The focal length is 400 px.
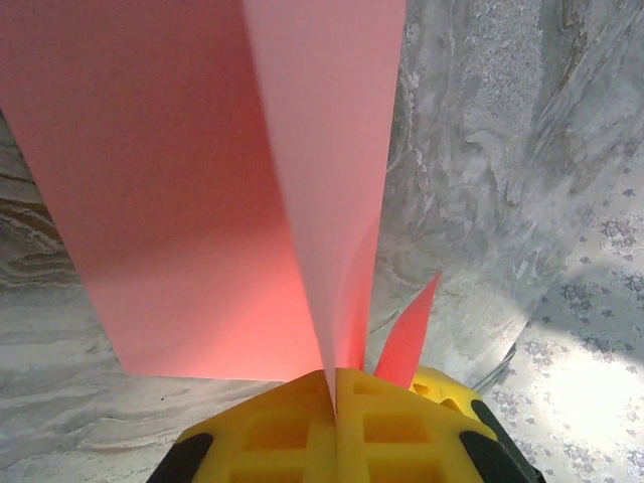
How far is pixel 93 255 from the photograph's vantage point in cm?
8.3

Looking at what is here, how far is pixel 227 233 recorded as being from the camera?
9.7cm

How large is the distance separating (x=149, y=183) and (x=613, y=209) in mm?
693

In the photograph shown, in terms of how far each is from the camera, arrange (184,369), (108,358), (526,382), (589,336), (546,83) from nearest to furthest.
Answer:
(108,358)
(184,369)
(546,83)
(589,336)
(526,382)

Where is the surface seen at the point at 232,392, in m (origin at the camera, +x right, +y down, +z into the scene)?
(-0.036, 0.057, 0.150)

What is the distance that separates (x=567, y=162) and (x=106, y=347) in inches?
13.17

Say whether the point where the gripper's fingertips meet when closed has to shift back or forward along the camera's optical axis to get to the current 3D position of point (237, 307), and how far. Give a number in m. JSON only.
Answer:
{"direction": "forward", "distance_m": 0.022}

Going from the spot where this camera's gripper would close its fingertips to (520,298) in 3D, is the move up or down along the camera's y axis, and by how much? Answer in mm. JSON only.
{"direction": "down", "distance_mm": 31}

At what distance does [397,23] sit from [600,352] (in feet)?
2.240

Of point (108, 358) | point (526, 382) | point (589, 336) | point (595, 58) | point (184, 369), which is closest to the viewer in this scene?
point (108, 358)

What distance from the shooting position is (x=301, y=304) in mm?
129

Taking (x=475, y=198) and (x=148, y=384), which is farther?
(x=475, y=198)

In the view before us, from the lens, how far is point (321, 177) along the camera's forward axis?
0.115 metres

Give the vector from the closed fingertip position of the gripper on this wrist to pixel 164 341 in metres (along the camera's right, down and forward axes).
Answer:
(-0.046, -0.007, 0.016)

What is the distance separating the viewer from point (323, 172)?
0.115m

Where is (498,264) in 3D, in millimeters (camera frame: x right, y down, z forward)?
(138, 18, 317)

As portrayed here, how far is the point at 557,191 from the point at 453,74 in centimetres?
24.3

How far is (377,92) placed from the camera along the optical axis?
0.391 ft

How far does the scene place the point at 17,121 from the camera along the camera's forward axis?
64mm

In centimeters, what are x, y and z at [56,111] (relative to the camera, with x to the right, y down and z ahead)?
(-4.5, -2.2, 6.5)

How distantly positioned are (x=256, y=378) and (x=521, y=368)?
2.216 ft

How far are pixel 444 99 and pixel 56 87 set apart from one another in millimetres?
125

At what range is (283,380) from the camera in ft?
0.507

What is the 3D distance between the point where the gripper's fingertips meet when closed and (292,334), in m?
0.046

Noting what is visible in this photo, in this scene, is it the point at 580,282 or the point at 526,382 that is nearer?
the point at 580,282

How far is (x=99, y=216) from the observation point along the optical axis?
78 mm
